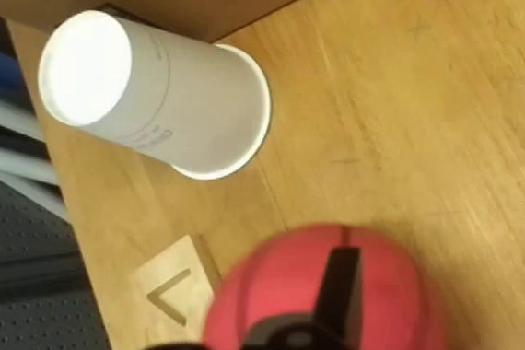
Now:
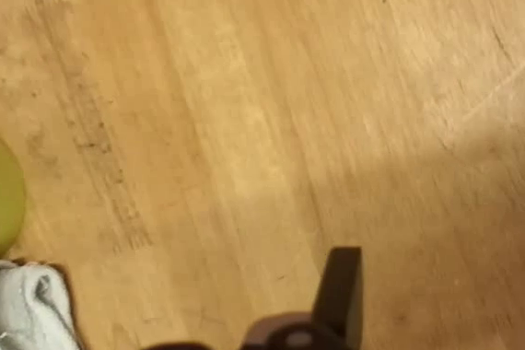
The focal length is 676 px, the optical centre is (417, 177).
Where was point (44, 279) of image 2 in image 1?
out of view
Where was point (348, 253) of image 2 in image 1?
on the gripper
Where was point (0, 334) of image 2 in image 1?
out of view
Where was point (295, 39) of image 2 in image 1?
out of view
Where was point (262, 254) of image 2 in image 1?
out of view
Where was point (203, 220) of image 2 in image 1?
out of view
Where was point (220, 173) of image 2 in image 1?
out of view
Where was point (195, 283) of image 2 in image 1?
out of view
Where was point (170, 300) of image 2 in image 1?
out of view
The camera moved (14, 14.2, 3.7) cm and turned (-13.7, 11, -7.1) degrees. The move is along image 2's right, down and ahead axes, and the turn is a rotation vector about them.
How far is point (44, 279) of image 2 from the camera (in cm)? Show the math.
In image 1: out of view, so can't triangulate
Estimated depth ~ 35.4 cm
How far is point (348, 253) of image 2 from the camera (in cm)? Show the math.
In image 1: it moves with the camera, so can't triangulate
Estimated depth ~ 14.9 cm
